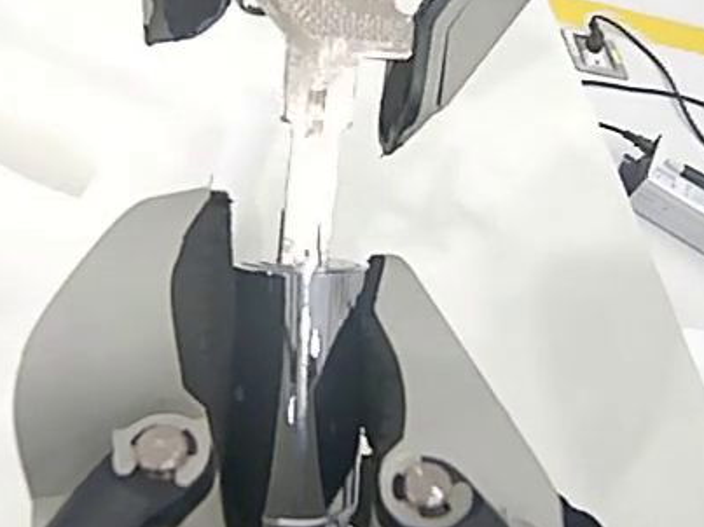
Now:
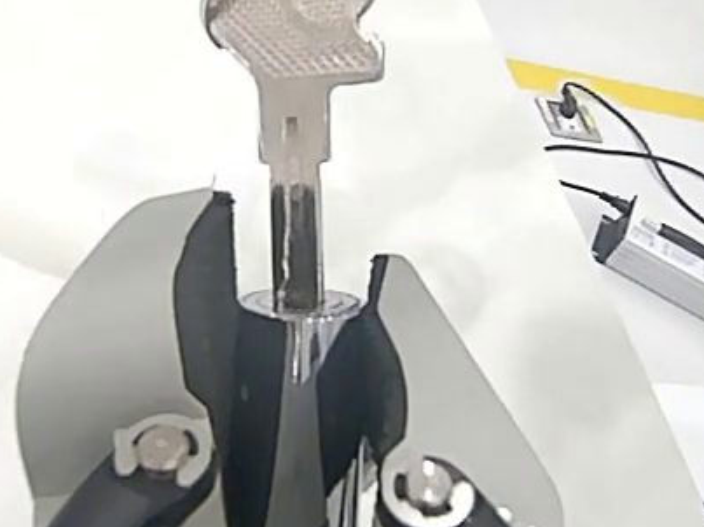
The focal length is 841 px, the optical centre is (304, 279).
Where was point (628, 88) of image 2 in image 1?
[656, 23]
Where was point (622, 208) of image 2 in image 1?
[645, 147]
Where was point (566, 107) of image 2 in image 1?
[593, 41]
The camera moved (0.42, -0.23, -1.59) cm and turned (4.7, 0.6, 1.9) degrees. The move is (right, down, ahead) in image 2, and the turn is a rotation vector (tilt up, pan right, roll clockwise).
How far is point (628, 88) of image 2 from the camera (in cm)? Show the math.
Match in image 1: (656, 23)
Lens distortion: small
Without the rotation = (656, 23) rotated by (-4.7, -0.6, -1.9) degrees = (631, 87)
Parallax in x = 631 - 628 = 3 px, too small to triangulate
Depth by eye ≈ 192.8 cm
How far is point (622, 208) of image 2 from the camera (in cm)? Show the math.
Match in image 1: (645, 147)
Lens distortion: small
Without the rotation = (645, 147) rotated by (-4.7, -0.6, -1.9) degrees = (628, 206)
Parallax in x = 628 - 622 = 6 px, too small to triangulate
Depth by eye ≈ 152.9 cm
